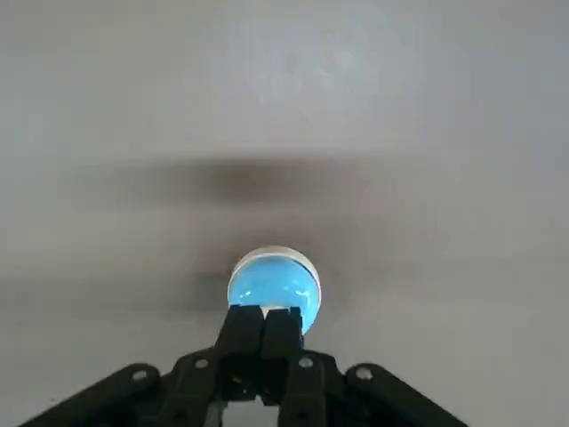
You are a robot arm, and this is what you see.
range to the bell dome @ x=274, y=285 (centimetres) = 21
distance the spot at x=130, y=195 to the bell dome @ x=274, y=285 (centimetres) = 11
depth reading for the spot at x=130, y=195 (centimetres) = 22
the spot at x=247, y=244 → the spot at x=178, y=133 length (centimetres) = 8
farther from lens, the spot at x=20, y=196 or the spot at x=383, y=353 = spot at x=383, y=353
